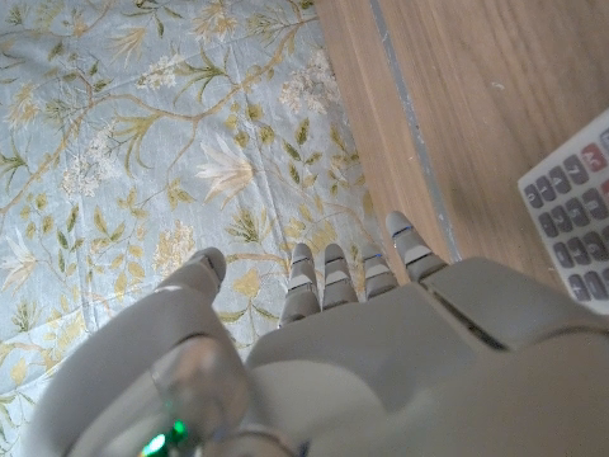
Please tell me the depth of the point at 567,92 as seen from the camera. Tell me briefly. Roughly 0.105 m from the viewpoint.
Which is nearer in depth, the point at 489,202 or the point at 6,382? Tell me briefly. The point at 489,202, I think.
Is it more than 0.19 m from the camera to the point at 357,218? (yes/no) yes
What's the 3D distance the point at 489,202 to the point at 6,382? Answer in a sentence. That's roughly 0.748 m.
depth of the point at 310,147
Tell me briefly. About 0.497 m.
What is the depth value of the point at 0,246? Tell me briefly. Around 0.537 m.
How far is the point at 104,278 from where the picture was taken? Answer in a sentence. Its depth is about 0.460 m.
